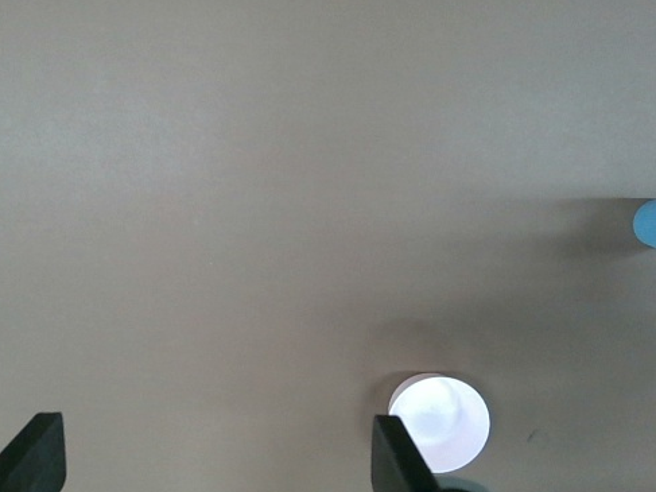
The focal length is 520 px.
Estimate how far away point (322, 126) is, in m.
0.604
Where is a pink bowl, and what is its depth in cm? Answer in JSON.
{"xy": [437, 418], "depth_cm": 63.4}
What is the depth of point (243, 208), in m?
0.620
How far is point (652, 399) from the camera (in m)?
0.625
